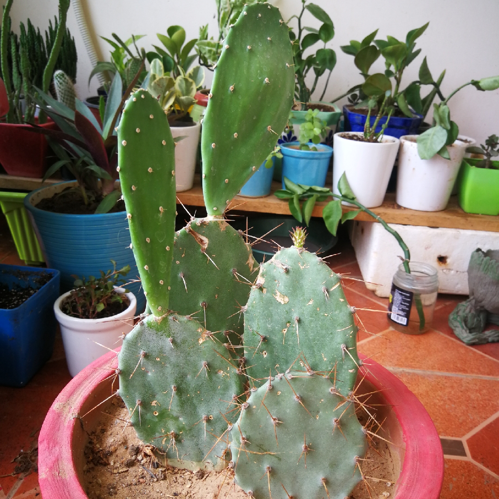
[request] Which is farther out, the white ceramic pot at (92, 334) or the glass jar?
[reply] The glass jar.
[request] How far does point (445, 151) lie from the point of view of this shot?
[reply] ~1.25 meters.
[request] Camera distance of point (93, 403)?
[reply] ~0.83 meters.
